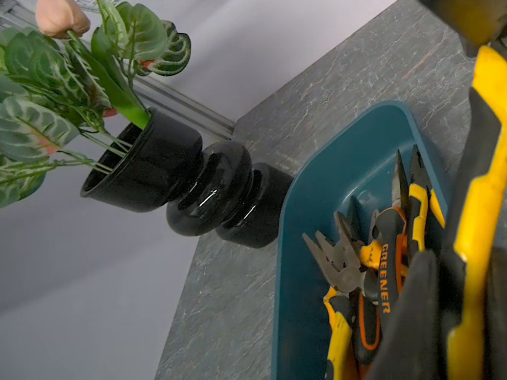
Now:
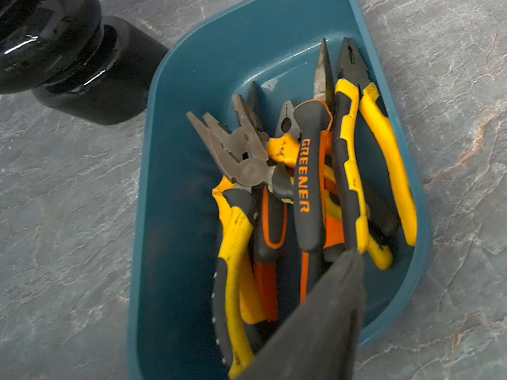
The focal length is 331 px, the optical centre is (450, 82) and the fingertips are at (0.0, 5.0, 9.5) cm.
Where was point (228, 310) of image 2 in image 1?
out of view
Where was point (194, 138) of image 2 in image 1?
[309, 254]
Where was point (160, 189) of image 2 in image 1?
[289, 300]
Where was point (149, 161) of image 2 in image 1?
[280, 278]
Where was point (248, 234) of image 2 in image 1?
[348, 337]
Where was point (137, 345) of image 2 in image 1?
out of view
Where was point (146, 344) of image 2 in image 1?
out of view
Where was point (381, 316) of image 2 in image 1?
out of view
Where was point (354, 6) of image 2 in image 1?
[410, 122]
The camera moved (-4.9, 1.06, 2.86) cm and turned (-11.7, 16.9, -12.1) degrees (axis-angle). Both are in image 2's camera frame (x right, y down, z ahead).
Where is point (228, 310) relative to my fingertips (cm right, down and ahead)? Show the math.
Same point in image 1: out of view, so can't triangulate
Depth by eye ≈ 17.3 cm
Right of the camera ≈ -11.7 cm
Down from the camera ≈ 11.2 cm
From the fingertips = (right, down, depth) - fingertips = (-11.7, 11.2, 17.3) - (0.0, 5.0, 9.5) = (-11.7, 6.2, 7.8) cm
Between the fingers? no
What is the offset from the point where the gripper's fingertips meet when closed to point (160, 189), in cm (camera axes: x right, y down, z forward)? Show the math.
Same point in image 1: (289, 300)
Lens distortion: small
With the camera's turn undone = (289, 300) rotated by (11.7, -16.9, 12.1) degrees = (127, 199)
Disparity in x = 127 - 160 = -33 px
Pixels from centre = 127 - 450 = -323 px
Depth = (focal length · move right - pixels from centre · move ahead) / disparity = (331 · (-4.9) - (-323) · 2.86) / (-33) = (-1621.9 - (-923.78)) / (-33) = -698.12 / (-33) = 21.2 cm
Right of the camera ≈ -18.7 cm
Down from the camera ≈ 6.5 cm
From the fingertips = (right, down, depth) - fingertips = (-18.7, 6.5, 21.2) - (0.0, 5.0, 9.5) = (-18.7, 1.5, 11.7) cm
Between the fingers? no
